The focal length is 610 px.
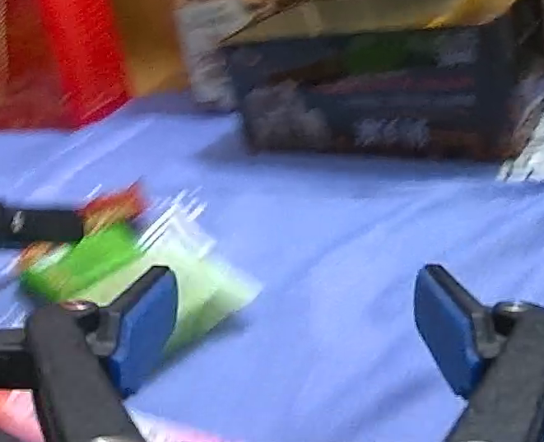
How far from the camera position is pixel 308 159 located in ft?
1.330

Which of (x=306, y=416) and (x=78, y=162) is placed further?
(x=78, y=162)

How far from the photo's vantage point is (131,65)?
2.231 feet

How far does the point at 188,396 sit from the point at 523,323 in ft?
0.551

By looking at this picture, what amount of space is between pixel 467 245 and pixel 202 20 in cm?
34.5

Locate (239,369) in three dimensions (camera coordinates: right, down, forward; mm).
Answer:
(-13, 59, 238)

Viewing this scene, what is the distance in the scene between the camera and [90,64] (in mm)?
604

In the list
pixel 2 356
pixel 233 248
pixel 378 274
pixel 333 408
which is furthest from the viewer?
pixel 233 248

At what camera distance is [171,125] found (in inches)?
21.27

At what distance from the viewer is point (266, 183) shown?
37.9cm

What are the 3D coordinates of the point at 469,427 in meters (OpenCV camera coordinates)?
(0.022, 0.024, 0.064)

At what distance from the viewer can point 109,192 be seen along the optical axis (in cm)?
42.5

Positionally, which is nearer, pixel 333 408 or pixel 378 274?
pixel 333 408

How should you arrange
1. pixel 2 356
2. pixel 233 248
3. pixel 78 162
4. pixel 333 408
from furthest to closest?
pixel 78 162 → pixel 233 248 → pixel 333 408 → pixel 2 356

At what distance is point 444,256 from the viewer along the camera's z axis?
0.856ft

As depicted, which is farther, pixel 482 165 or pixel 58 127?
pixel 58 127

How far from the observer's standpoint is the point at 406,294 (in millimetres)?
249

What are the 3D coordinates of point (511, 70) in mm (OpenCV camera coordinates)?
(133, -81, 314)

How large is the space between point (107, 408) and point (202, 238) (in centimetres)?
26.9

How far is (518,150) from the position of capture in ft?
1.101

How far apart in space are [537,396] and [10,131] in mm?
676

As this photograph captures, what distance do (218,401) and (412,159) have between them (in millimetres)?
206

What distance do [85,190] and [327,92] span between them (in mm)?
191
